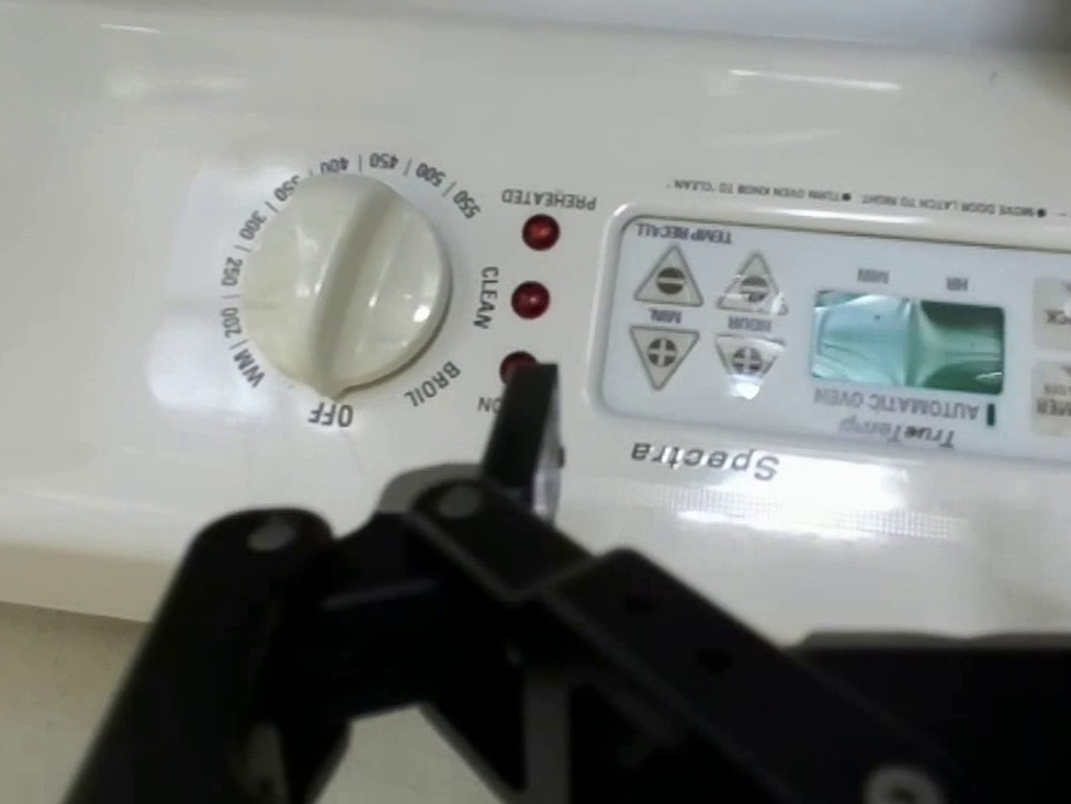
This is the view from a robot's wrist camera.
### Tell me how wide the green display is.
2.0 cm

### Would you say the knob is wider than 10 cm?
no

### Estimate the distance between the camera and the knob.
23.8 cm

### Calculate the distance from the knob near <345, 276> to the green display near <892, 342>.
12.8 cm

### longest dimension the green display
4.3 cm

